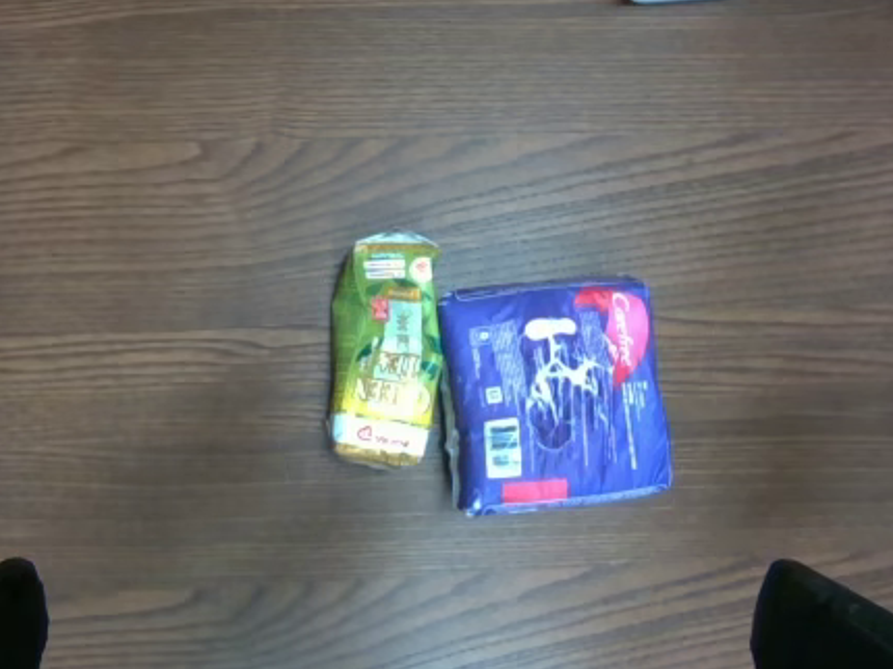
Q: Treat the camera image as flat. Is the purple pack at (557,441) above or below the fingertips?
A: above
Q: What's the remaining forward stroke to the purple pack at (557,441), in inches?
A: around 9.8 inches
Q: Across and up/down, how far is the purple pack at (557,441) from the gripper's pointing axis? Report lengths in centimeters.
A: 9.6 centimeters to the right; 13.5 centimeters down
